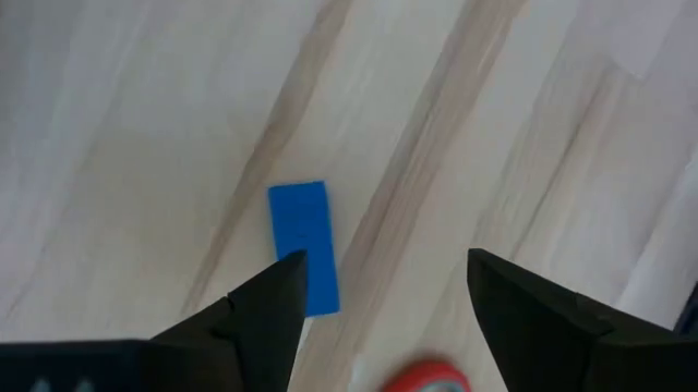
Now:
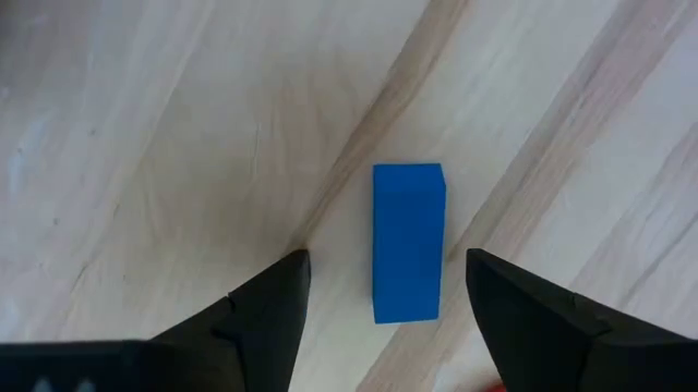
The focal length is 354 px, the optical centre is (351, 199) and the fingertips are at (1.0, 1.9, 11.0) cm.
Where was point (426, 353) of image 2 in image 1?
[341, 343]
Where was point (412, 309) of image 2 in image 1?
[317, 303]
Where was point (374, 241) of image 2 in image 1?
[278, 248]
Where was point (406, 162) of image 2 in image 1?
[295, 183]
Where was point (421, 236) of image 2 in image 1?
[315, 240]
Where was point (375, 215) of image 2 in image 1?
[274, 226]
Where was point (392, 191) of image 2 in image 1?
[286, 207]
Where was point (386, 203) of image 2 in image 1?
[281, 215]
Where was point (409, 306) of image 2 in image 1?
[316, 302]
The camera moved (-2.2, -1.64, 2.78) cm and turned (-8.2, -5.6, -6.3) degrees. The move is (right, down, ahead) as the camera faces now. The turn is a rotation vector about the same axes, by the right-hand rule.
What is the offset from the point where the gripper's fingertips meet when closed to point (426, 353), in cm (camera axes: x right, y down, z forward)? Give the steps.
Match in image 1: (341, 343)
Lens distortion: small
With the camera's turn undone = (341, 343) rotated by (8.2, 5.6, 6.3) degrees = (363, 287)
Disparity in y = 287 − 353 = -66 px
Pixels from centre = 287 − 199 = 88 px
Depth = (focal length × move down − pixels from centre × move ahead) ÷ disparity = (354 × (-1.64) − 88 × 2.78) ÷ (-66) = (-580.56 − 244.64) ÷ (-66) = -825.2 ÷ (-66) = 12.5 cm
Right of the camera = (x − centre x) × depth ÷ focal length = (426 − 351) × 12.5 ÷ 354 = 2.6 cm
Down from the camera = (y − centre y) × depth ÷ focal length = (353 − 199) × 12.5 ÷ 354 = 5.4 cm
From the fingertips = (right, down, depth) − fingertips = (2.6, 5.4, 12.5) − (1.0, 1.9, 11.0) = (1.6, 3.5, 1.5) cm
Between the fingers? no
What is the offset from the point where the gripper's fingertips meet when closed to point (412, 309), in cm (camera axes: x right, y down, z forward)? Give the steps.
Match in image 1: (317, 303)
Lens distortion: small
With the camera's turn undone = (317, 303) rotated by (8.2, 5.6, 6.3) degrees = (344, 247)
Disparity in x = 344 − 412 = -68 px
Pixels from centre = 344 − 351 = -7 px
Depth = (focal length × move right − pixels from centre × move ahead) ÷ disparity = (354 × (-2.2) − (-7) × 2.78) ÷ (-68) = (-778.8 − (-19.46)) ÷ (-68) = -759.34 ÷ (-68) = 11.2 cm
Right of the camera = (x − centre x) × depth ÷ focal length = (412 − 351) × 11.2 ÷ 354 = 1.9 cm
Down from the camera = (y − centre y) × depth ÷ focal length = (309 − 199) × 11.2 ÷ 354 = 3.5 cm
From the fingertips = (right, down, depth) − fingertips = (1.9, 3.5, 11.2) − (1.0, 1.9, 11.0) = (0.9, 1.6, 0.2) cm
Between the fingers? maybe
